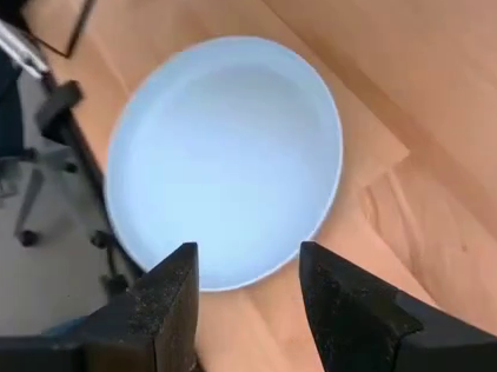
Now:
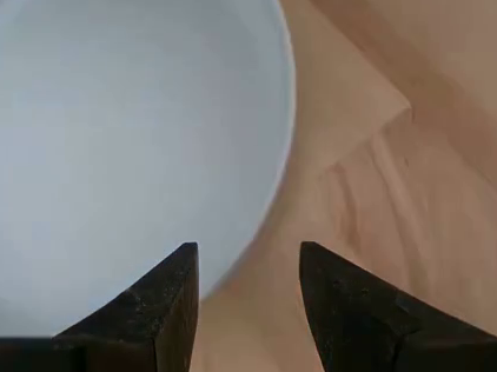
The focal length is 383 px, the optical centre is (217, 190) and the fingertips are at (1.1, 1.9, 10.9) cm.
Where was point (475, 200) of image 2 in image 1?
[447, 207]
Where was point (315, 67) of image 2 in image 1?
[354, 129]
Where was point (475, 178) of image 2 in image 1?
[447, 195]
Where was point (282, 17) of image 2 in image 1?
[332, 100]
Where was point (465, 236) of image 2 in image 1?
[441, 228]
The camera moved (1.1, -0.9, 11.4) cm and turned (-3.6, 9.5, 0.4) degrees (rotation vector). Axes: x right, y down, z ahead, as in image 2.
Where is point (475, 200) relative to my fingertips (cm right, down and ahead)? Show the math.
In image 1: (447, 207)
Lens distortion: small
With the camera's turn undone = (447, 207) rotated by (3.6, -9.5, -0.4) degrees = (368, 181)
Parallax in x = 368 - 475 = -107 px
Pixels from centre = 368 - 217 = 151 px
Depth = (focal length * move right - pixels from centre * move ahead) / parallax = (383 * 1.1 - 151 * 11.4) / (-107) = (421.3 - 1721.4) / (-107) = -1300.1 / (-107) = 12.2 cm
Right of the camera = (x - centre x) * depth / focal length = (475 - 217) * 12.2 / 383 = 8.2 cm
Down from the camera = (y - centre y) * depth / focal length = (200 - 190) * 12.2 / 383 = 0.3 cm
Offset = (right, down, depth) - fingertips = (8.2, 0.3, 12.2) - (1.1, 1.9, 10.9) = (7.1, -1.6, 1.3) cm
If I closed now, would that point be between the fingertips? no
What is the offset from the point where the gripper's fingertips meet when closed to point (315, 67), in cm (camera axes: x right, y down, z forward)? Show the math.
In image 1: (354, 129)
Lens distortion: small
With the camera's turn undone = (354, 129) rotated by (3.6, -9.5, -0.4) degrees = (286, 107)
Parallax in y = 107 - 67 = 40 px
Pixels from centre = 107 - 190 = -83 px
Depth = (focal length * move down - pixels from centre * move ahead) / parallax = (383 * (-0.9) - (-83) * 11.4) / 40 = (-344.7 - (-946.2)) / 40 = 601.5 / 40 = 15.0 cm
Right of the camera = (x - centre x) * depth / focal length = (315 - 217) * 15.0 / 383 = 3.8 cm
Down from the camera = (y - centre y) * depth / focal length = (67 - 190) * 15.0 / 383 = -4.8 cm
Offset = (right, down, depth) - fingertips = (3.8, -4.8, 15.0) - (1.1, 1.9, 10.9) = (2.7, -6.7, 4.1) cm
If I closed now, would that point be between the fingertips? no
